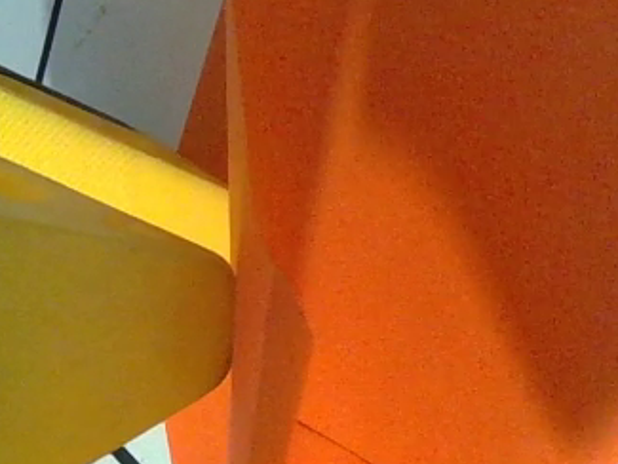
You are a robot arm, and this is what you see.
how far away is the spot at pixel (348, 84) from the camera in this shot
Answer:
It's roughly 122 mm from the lens.
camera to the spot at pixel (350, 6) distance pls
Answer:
123 mm, roughly.
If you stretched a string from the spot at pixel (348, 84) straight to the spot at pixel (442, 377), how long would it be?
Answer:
About 48 mm, straight-line.
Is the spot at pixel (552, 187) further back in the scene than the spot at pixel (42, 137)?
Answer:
No
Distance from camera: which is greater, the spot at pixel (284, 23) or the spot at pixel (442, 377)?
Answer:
The spot at pixel (284, 23) is the farther one.
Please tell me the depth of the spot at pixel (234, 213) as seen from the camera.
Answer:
It's roughly 126 mm from the lens.
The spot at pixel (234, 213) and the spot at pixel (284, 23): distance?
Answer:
They're about 34 mm apart.
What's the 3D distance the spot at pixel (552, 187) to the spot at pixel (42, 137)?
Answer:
Approximately 79 mm.
